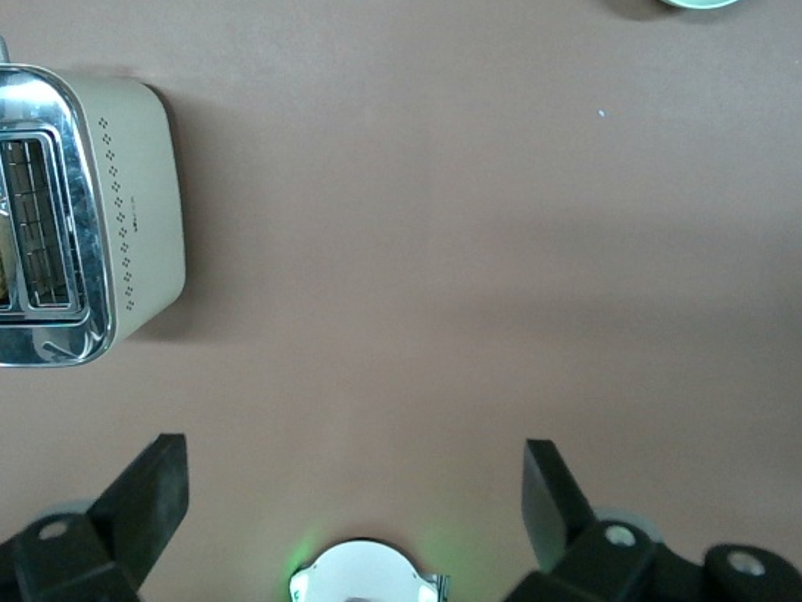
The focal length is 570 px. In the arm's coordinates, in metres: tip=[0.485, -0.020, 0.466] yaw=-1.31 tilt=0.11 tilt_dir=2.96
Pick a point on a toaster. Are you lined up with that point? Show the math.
Toaster: pixel (71, 149)
Spot straight below the gripper: (402, 231)
Offset right in the image ≈ -0.250 m
Offset up in the image ≈ 0.096 m
Image right, in the arm's axes = (cos(yaw), sin(yaw)) = (cos(-1.31), sin(-1.31)) = (0.258, -0.966)
Image up, in the arm's axes = (-sin(yaw), cos(yaw)) = (0.966, 0.258)
Move = offset right · image right + offset up · image up = -0.250 · (0.258, -0.966) + 0.096 · (0.966, 0.258) = (0.028, 0.266) m
Goal = tip + move = (0.485, -0.020) + (0.028, 0.266) = (0.513, 0.246) m
Length of the move = √(0.028² + 0.266²) = 0.267 m
Lined up (within 0.02 m)? 0.267 ≥ 0.02, so no
